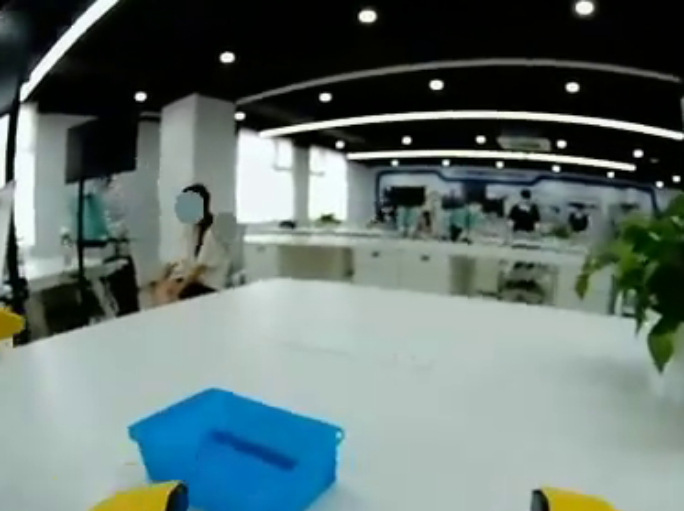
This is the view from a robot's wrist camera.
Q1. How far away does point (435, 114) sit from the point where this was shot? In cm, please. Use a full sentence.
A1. The range from the camera to point (435, 114) is 449.6 centimeters.

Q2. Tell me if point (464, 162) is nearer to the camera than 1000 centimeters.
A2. yes

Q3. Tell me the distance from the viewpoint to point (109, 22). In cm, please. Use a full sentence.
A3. From the lens, point (109, 22) is about 227.0 centimeters away.

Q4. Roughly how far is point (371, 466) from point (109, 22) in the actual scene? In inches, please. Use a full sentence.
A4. A string stretched from point (371, 466) to point (109, 22) would measure 135.5 inches.

